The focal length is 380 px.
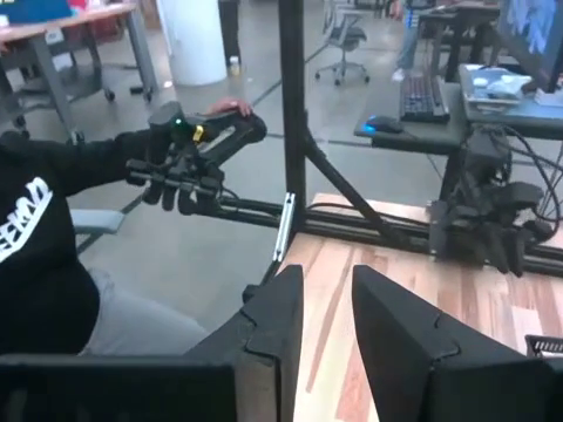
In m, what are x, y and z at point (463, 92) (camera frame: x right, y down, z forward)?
(0.591, -0.386, 1.213)

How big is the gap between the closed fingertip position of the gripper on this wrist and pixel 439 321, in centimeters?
4.2

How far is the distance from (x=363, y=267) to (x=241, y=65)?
4.839 meters

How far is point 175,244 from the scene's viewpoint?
2.176m

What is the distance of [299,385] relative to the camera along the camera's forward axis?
1.938ft

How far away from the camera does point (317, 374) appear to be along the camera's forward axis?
60.4 cm

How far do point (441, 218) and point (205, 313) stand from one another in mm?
1243

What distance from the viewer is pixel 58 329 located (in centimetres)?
82.0

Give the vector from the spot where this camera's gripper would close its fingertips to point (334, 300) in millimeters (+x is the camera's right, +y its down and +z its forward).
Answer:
(89, 153, 620)

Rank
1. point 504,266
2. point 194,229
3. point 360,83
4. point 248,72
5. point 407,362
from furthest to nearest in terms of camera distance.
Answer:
point 248,72
point 360,83
point 194,229
point 504,266
point 407,362

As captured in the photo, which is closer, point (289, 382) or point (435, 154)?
point (289, 382)

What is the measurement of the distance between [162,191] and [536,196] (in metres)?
0.675

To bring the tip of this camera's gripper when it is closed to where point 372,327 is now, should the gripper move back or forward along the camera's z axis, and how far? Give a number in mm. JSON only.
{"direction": "back", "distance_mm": 22}

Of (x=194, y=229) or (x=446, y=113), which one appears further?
(x=194, y=229)

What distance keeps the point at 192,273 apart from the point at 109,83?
9.789 ft

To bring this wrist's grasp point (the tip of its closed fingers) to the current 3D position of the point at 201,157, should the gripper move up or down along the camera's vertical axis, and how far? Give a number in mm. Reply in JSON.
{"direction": "up", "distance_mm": 131}

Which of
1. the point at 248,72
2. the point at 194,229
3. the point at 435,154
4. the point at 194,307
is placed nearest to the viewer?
the point at 435,154

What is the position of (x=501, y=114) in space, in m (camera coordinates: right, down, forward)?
(0.629, -0.277, 1.065)

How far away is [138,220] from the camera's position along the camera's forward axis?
93.64 inches

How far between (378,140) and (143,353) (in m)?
0.897

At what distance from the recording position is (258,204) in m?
0.967

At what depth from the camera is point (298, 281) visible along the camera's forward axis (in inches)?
3.63

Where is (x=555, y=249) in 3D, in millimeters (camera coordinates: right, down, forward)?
(580, 81, 783)

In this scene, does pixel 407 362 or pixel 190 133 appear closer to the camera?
pixel 407 362

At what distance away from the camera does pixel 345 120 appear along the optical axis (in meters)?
3.360

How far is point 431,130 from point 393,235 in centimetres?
50.8

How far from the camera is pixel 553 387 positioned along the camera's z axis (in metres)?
0.035
